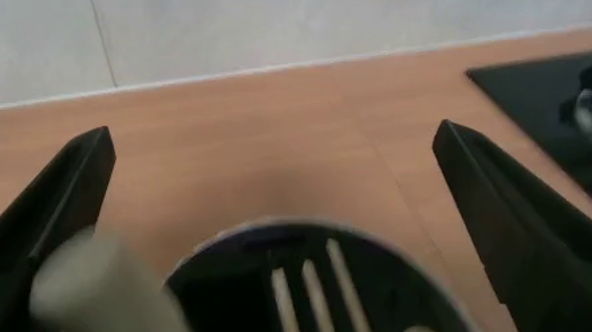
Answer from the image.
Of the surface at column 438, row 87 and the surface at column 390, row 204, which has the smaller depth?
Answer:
The surface at column 390, row 204
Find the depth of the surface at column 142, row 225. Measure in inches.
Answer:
17.5 inches
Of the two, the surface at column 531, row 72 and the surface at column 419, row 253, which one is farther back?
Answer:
The surface at column 531, row 72
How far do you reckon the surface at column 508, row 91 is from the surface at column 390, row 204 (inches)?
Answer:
12.6 inches
